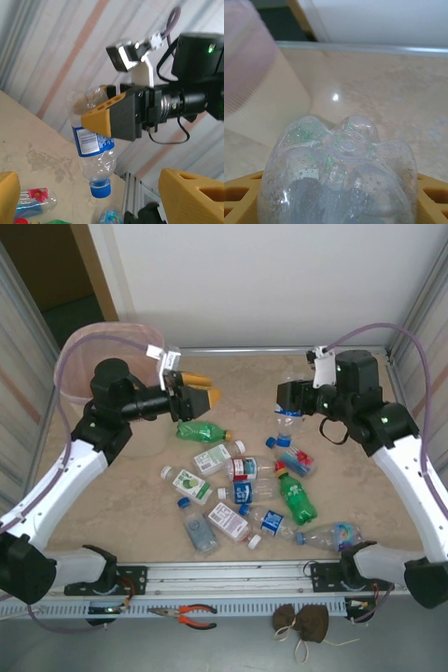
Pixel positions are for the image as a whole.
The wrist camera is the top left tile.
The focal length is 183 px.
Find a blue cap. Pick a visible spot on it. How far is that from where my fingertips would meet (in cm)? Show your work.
Where the fingertips would meet: at (87, 177), depth ≈ 9.4 cm
Blue cap: at (100, 189), depth ≈ 26.2 cm
Ahead = object depth − fingertip depth = 26.2 − 9.4 = 16.8 cm
Right of the fingertips ≈ 2.1 cm
Down from the fingertips ≈ 7.9 cm
Distance = √(ahead² + right² + down²) = √(16.8² + 2.1² + 7.9²) = 18.7 cm
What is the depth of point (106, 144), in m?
0.246
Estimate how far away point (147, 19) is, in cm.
62.5
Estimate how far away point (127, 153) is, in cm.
79.3
